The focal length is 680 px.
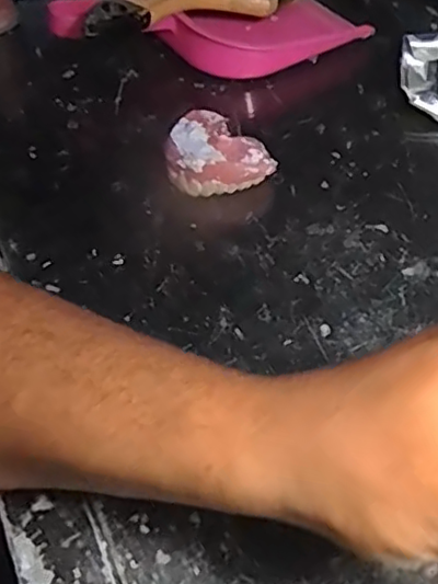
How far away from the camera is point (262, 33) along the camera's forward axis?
1.555 feet

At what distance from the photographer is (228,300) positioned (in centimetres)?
34.8

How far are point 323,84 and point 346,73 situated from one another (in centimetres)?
2.0

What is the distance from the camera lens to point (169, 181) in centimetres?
39.7

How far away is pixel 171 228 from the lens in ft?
1.244

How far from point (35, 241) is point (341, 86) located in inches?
9.09

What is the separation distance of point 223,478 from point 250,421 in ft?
0.059

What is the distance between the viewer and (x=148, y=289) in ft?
1.155

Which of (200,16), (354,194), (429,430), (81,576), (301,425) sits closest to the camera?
(429,430)

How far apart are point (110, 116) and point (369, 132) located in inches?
6.61

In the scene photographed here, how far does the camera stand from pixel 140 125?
0.430m

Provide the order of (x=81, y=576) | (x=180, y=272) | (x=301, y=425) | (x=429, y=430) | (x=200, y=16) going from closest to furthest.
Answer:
(x=429, y=430), (x=301, y=425), (x=81, y=576), (x=180, y=272), (x=200, y=16)

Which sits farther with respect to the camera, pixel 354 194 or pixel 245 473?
pixel 354 194

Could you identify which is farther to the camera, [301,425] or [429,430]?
[301,425]

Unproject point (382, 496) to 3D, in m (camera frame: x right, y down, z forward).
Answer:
(0.043, 0.053, 0.184)

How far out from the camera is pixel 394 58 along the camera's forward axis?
46.4 centimetres

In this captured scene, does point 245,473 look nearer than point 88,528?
Yes

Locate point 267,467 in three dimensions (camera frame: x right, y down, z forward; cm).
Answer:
(1.5, 5.0, 20.5)

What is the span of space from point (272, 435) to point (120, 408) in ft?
0.167

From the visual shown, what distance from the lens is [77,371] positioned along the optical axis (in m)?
0.236

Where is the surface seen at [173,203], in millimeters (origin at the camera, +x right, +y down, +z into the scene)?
(-26, -52, 391)

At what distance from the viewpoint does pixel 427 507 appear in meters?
0.177

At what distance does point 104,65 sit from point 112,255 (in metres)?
0.169
